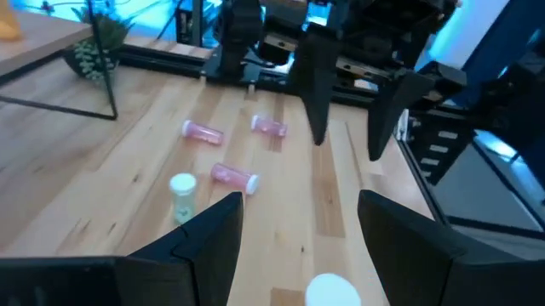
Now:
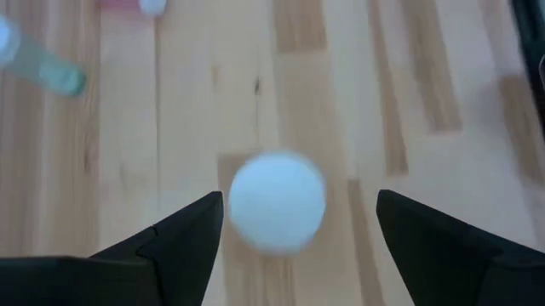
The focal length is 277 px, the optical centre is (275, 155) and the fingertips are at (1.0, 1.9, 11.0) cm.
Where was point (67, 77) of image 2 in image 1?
[186, 213]
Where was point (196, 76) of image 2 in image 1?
[264, 235]
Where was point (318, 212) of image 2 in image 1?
out of view
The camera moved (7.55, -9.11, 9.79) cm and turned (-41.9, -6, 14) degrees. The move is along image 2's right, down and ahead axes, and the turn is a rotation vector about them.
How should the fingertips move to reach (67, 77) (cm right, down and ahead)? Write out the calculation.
In image 1: (186, 213)
Lens distortion: small
Without the rotation = (186, 213) rotated by (41.9, 6, -14) degrees = (202, 18)
Disparity in x = 202 - 67 = 135 px
Pixels from centre = 202 - 275 = -73 px
Depth = (focal length × move right - pixels from centre × move ahead) / disparity = (277 × 7.55 - (-73) × 9.79) / 135 = (2091.35 - (-714.67)) / 135 = 2806.02 / 135 = 20.8 cm
Right of the camera ≈ -15.9 cm
Down from the camera ≈ -5.9 cm
From the fingertips = (right, down, depth) - fingertips = (-15.9, -5.9, 20.8) - (1.0, 1.9, 11.0) = (-16.9, -7.8, 9.8) cm
Would closing now pinch that exact spot? no
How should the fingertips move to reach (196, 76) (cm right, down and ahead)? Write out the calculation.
In image 1: (264, 235)
Lens distortion: small
Without the rotation = (264, 235) rotated by (41.9, 6, -14) degrees = (288, 19)
Disparity in x = 288 - 196 = 92 px
Pixels from centre = 288 - 275 = 13 px
Depth = (focal length × move right - pixels from centre × move ahead) / disparity = (277 × 7.55 - 13 × 9.79) / 92 = (2091.35 - 127.27) / 92 = 1964.08 / 92 = 21.3 cm
Right of the camera = (x - centre x) × depth / focal length = (196 - 275) × 21.3 / 277 = -6.1 cm
Down from the camera = (y - centre y) × depth / focal length = (76 - 155) × 21.3 / 277 = -6.1 cm
From the fingertips = (right, down, depth) - fingertips = (-6.1, -6.1, 21.3) - (1.0, 1.9, 11.0) = (-7.1, -8.0, 10.3) cm
Would closing now pinch that exact spot? no
